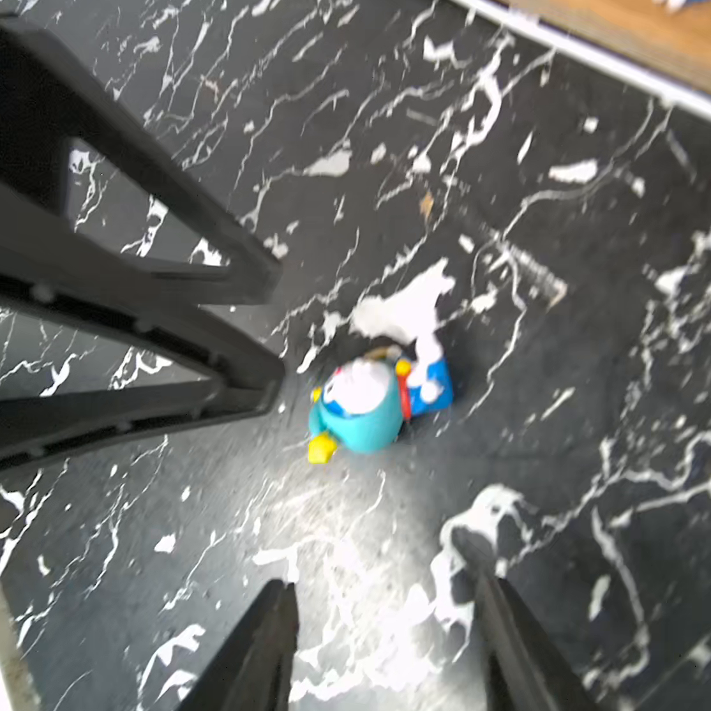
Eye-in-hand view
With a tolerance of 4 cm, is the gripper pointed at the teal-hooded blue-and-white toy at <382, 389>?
yes
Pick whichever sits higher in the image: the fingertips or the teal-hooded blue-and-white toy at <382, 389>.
the teal-hooded blue-and-white toy at <382, 389>
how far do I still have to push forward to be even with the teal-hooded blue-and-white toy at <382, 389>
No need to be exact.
5 cm
